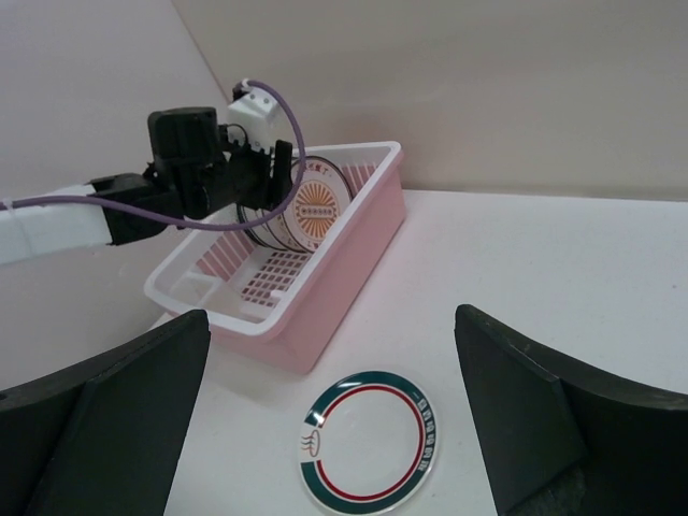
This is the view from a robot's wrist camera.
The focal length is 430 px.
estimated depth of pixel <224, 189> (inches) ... 19.1
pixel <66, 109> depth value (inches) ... 29.0
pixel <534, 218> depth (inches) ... 27.4
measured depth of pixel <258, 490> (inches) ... 20.7
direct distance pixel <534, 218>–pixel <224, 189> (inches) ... 19.5
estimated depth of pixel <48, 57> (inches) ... 27.8
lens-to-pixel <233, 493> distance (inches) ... 21.0
